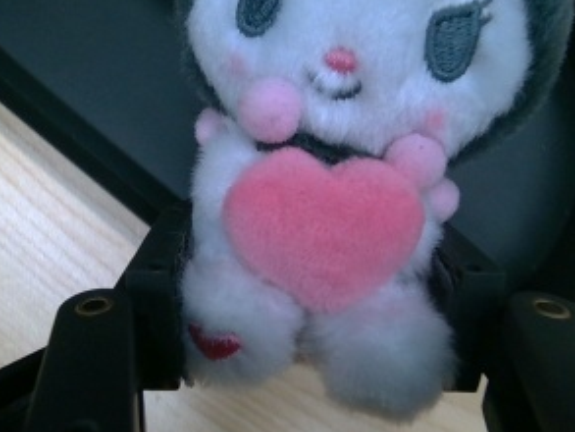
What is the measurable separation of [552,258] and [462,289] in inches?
4.27

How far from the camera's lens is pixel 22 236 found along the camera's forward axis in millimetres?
150

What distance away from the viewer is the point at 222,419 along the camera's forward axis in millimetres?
156

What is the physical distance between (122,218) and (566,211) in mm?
165

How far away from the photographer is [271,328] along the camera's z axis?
2.65 inches

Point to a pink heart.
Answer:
(320, 222)

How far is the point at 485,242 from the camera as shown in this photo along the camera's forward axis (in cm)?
16.3

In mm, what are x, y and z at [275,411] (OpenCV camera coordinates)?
(-5, 72, 158)

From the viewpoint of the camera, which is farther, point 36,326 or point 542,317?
point 36,326

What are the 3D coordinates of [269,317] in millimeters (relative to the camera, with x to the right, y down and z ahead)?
(-3, 16, 67)

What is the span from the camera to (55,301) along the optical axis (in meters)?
0.151

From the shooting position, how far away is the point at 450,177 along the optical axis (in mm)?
163

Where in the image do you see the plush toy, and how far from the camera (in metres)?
[326,189], 0.062 metres

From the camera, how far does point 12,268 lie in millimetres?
150

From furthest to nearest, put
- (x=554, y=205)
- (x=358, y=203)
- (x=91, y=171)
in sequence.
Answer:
(x=554, y=205) > (x=91, y=171) > (x=358, y=203)

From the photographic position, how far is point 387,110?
62 millimetres

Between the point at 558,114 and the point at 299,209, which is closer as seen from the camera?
the point at 299,209

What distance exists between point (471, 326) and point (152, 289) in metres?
0.056

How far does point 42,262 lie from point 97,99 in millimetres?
63
